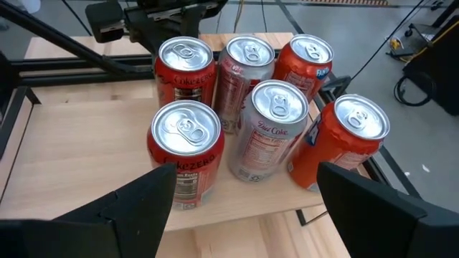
If someone meant to list the red can at (x=185, y=140) and the silver can at (x=271, y=122) from right to left but mistakenly went left to right, which would they name first, the silver can at (x=271, y=122) or the red can at (x=185, y=140)?
The red can.
If the silver can at (x=271, y=122) should be pushed toward the red can at (x=185, y=140), do the fingers go on its left or right side in the camera image?
Right.
